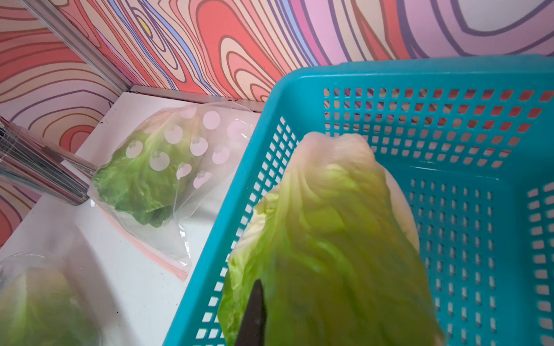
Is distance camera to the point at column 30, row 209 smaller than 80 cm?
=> Yes.
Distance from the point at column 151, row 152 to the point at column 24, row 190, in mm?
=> Roughly 483 mm.
